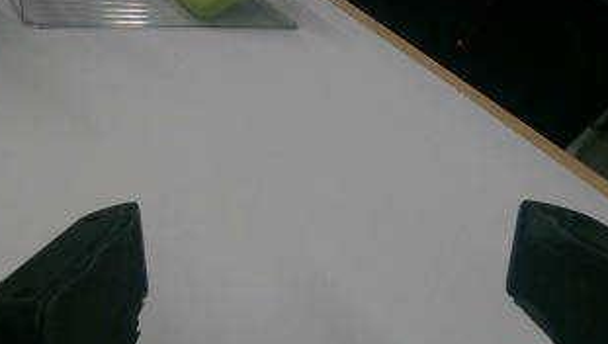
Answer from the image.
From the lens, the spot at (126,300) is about 8.1 cm away.
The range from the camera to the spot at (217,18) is 38.7 cm.
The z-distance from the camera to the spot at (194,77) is 30.6 cm.
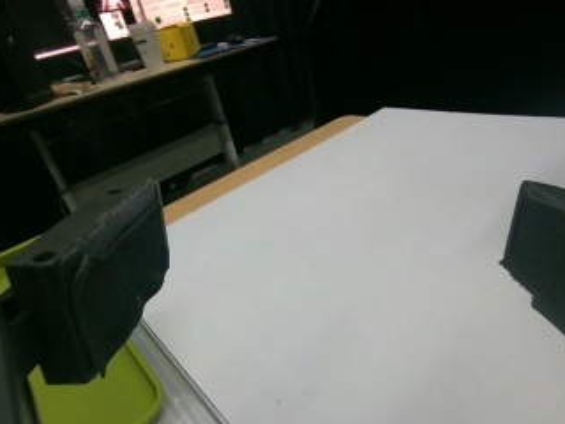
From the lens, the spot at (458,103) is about 103.1 cm away.
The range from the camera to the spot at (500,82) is 89.5 cm.
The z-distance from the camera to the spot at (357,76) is 135.2 cm.
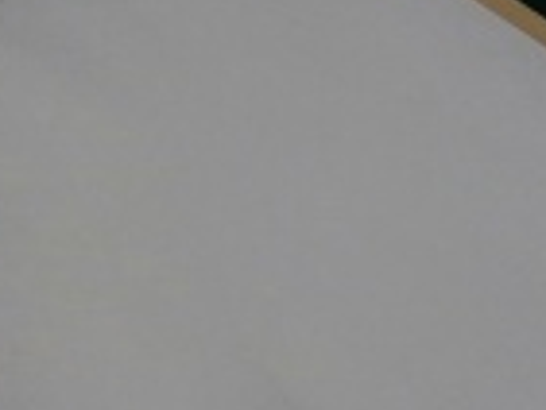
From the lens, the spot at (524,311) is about 28.1 cm away.
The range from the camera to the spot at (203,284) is 24.1 cm.
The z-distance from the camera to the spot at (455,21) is 45.8 cm.
